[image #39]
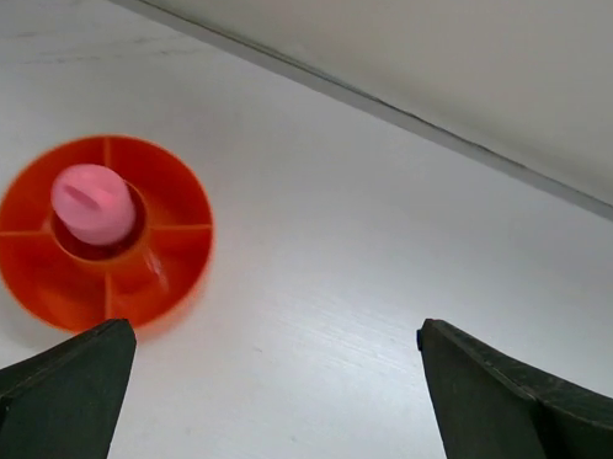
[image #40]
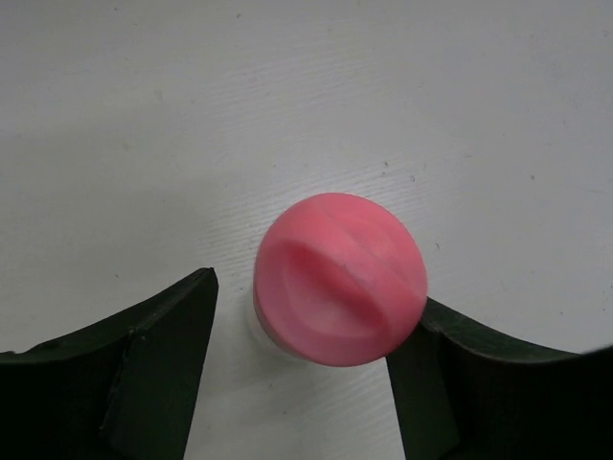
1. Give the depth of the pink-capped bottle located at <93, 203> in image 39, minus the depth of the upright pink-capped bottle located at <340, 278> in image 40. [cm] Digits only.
19.9
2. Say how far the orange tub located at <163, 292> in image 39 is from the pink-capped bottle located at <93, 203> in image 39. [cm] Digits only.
11.0
